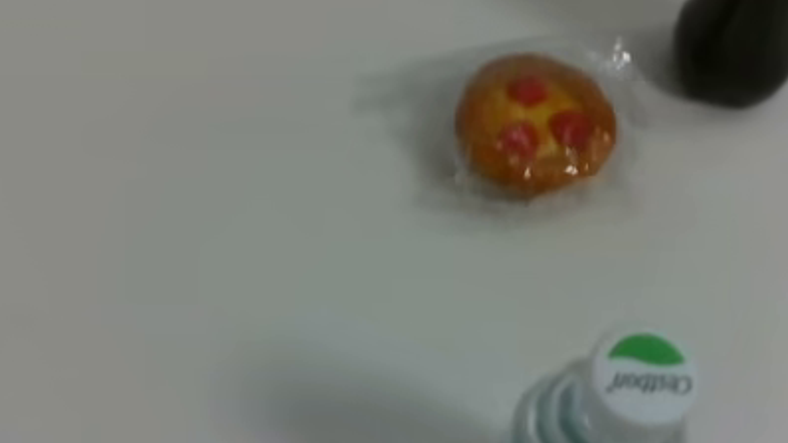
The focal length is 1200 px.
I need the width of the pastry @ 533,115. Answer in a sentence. Side to side, the width of the pastry @ 533,115 is about 6.6 cm.
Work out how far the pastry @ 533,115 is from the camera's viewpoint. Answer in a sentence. The pastry @ 533,115 is at a depth of 50.2 cm.
